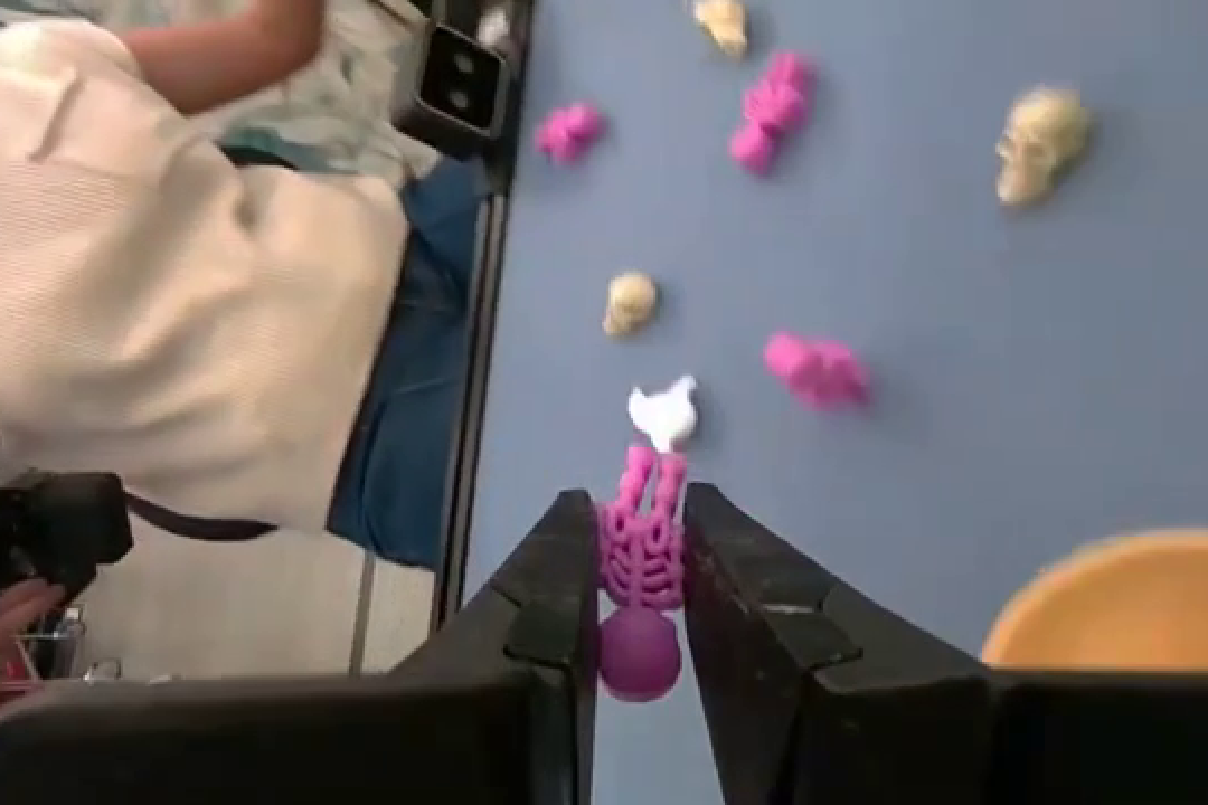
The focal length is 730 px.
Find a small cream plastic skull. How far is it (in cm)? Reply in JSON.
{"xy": [1050, 121], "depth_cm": 15.8}
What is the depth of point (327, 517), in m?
0.653
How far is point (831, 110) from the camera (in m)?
0.215
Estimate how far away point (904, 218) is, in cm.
19.2
